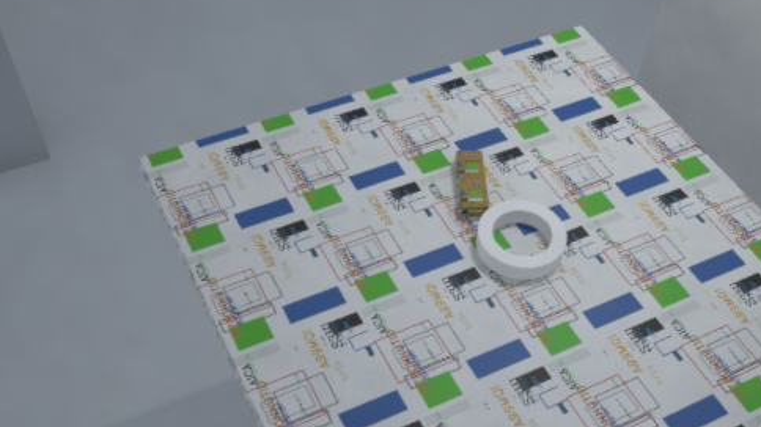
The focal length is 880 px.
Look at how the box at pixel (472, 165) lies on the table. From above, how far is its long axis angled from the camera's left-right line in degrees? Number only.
89
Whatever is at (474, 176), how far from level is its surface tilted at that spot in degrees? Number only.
0
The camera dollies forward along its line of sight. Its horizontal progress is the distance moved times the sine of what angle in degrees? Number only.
42
